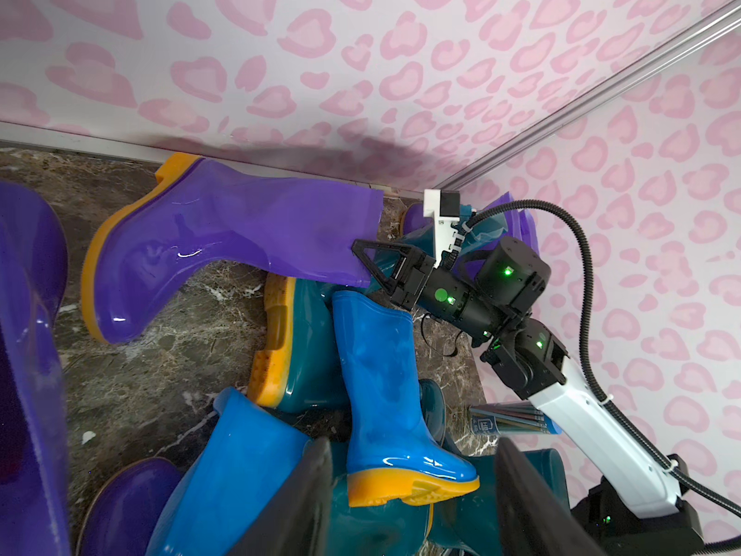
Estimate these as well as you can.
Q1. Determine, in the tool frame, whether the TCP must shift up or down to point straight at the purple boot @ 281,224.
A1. Down.

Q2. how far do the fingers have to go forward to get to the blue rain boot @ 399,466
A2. Approximately 17.8 cm.

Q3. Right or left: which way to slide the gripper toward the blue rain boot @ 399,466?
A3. Left.

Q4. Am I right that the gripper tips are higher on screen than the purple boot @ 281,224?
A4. No.

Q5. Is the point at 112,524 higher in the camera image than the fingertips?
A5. No.

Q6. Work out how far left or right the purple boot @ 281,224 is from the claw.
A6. Left 16.7 cm.

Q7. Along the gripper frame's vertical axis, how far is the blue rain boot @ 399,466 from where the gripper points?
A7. Down 27.5 cm.

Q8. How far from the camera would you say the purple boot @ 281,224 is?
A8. Approximately 39.9 cm.

